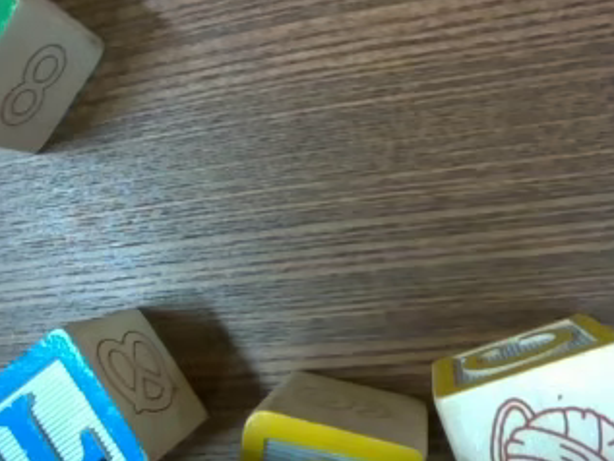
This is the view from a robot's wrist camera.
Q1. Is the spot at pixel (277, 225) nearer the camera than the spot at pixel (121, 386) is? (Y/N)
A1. N

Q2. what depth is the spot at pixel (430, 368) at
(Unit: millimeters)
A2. Depth: 126 millimeters.

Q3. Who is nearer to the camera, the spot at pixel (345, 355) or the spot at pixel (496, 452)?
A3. It's the spot at pixel (496, 452).

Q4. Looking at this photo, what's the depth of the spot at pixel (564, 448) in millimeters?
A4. About 91 millimeters from the camera.

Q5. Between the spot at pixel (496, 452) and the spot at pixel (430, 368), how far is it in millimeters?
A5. Looks like 33 millimeters.

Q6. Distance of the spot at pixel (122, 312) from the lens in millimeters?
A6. It's about 130 millimeters away.

